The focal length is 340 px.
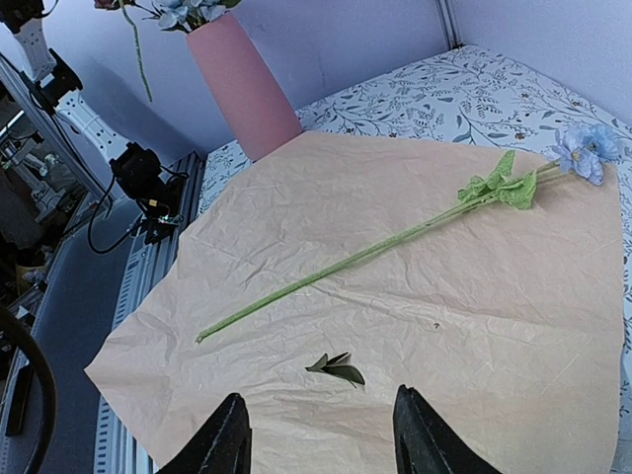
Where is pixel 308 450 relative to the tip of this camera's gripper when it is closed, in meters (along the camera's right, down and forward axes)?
(-0.008, 0.101, 0.112)

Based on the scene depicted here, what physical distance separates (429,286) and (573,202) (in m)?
0.199

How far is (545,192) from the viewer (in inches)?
12.88

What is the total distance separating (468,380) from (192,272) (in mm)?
371

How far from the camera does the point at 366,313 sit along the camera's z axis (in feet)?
1.054

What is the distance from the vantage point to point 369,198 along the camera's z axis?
0.430m

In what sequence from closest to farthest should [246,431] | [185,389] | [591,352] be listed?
1. [246,431]
2. [591,352]
3. [185,389]

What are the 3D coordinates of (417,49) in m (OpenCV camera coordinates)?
(0.252, -0.468, 0.739)

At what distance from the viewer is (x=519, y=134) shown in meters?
0.408

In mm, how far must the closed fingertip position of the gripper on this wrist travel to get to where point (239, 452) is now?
29

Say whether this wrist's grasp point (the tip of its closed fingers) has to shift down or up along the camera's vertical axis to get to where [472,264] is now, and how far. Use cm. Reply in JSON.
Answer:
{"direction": "up", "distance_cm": 2.3}

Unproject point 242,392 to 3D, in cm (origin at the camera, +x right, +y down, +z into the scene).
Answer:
(-7.6, 15.9, 30.8)

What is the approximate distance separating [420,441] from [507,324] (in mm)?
237

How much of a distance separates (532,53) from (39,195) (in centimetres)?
172.2

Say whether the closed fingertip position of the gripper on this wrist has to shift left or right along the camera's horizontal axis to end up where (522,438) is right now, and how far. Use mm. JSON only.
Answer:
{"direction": "right", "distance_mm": 131}

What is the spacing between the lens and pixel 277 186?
48.4 centimetres

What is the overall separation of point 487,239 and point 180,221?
0.509m

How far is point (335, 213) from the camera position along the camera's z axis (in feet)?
1.410

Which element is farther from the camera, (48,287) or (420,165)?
(48,287)

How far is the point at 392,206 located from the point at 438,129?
0.179 metres

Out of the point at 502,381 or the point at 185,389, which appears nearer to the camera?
the point at 502,381

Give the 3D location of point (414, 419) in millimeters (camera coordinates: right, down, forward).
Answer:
(24, 46, 73)

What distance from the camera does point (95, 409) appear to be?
36.3cm

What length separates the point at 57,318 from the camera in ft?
1.854

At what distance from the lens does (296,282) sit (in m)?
0.374

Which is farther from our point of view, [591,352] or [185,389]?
[185,389]

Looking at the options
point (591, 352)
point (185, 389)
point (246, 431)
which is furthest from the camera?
point (185, 389)
